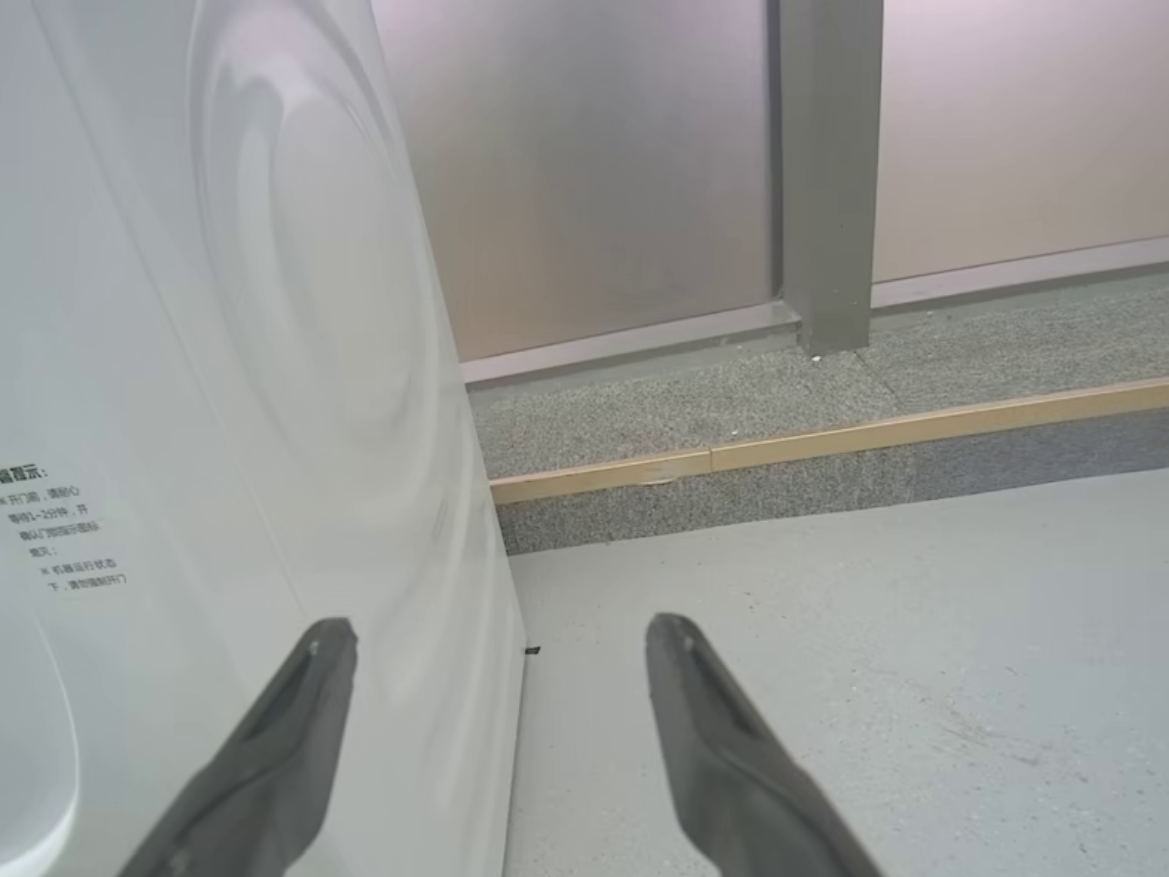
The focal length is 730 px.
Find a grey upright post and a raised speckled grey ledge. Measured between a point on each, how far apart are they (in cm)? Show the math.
Grey upright post: at (828, 163), depth ≈ 91.9 cm
Raised speckled grey ledge: at (1042, 336), depth ≈ 95.8 cm
Offset in the image plane ≈ 37.2 cm
Depth offset = 95.8 − 91.9 = 3.9 cm
Total distance = √(offset in the image plane² + depth offset²) = √(37.2² + 3.9²) = 37.4 cm
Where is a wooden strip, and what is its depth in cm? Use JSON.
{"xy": [965, 420], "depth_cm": 85.6}
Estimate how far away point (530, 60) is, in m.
0.929
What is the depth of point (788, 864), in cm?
6.9
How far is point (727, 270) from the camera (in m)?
1.062
